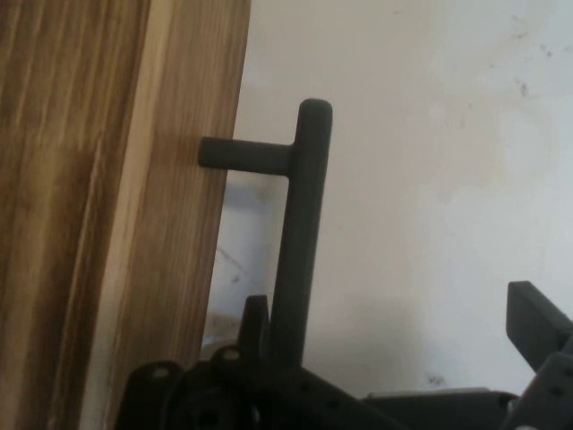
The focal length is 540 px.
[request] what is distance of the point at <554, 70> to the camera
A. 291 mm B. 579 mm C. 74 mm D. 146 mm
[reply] A
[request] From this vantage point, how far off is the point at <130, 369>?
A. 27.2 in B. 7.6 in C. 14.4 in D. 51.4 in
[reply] B
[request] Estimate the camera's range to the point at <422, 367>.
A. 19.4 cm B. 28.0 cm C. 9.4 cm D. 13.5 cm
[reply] B
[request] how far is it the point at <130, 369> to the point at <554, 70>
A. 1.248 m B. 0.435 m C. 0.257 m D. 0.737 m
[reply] C
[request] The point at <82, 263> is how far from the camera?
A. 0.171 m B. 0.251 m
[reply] A
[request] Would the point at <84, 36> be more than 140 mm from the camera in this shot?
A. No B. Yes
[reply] B
